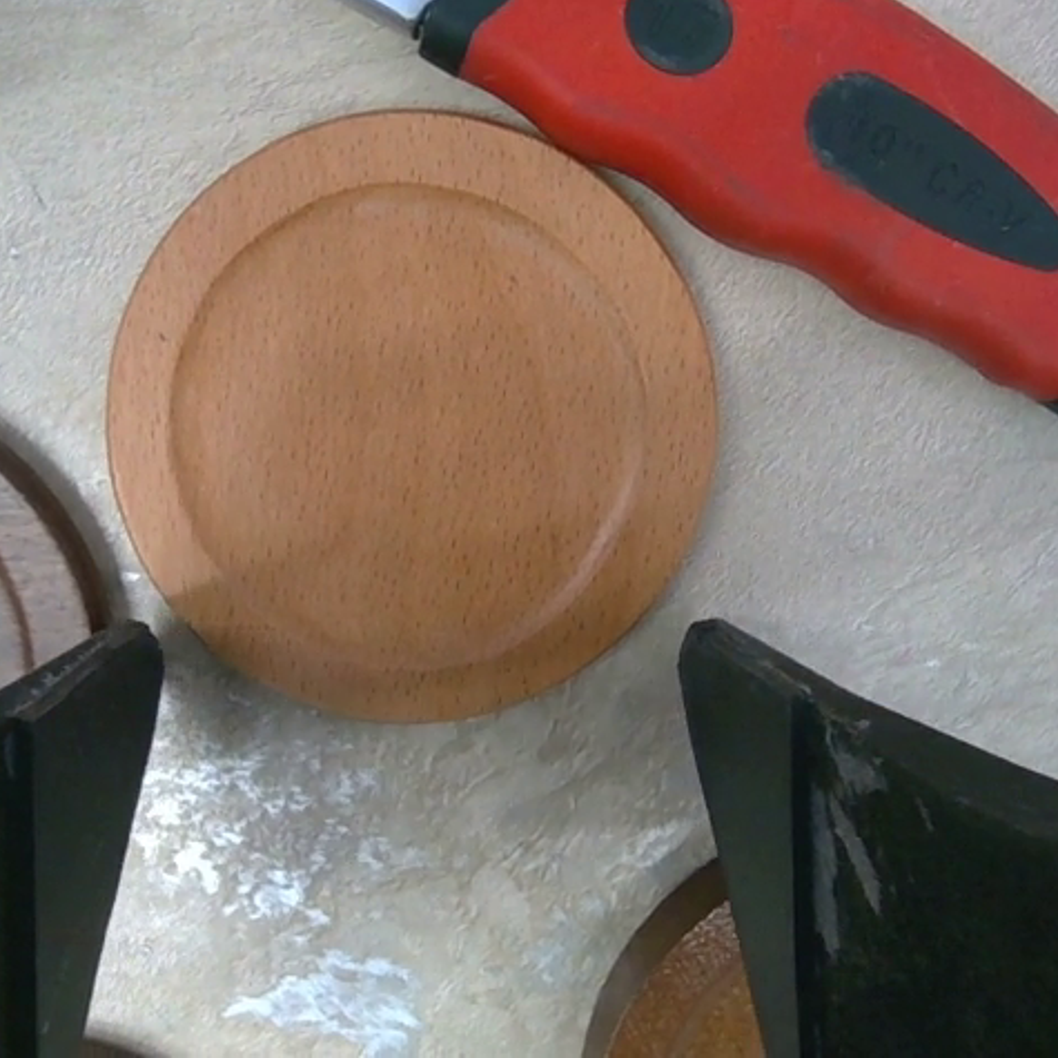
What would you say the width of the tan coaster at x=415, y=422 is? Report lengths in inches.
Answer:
Something like 3.5 in.
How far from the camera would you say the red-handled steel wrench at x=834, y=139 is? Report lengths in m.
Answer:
That's 0.126 m.
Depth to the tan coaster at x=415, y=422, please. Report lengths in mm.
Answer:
Around 142 mm.
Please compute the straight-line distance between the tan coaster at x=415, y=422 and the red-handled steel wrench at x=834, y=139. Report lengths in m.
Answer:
approx 0.067 m
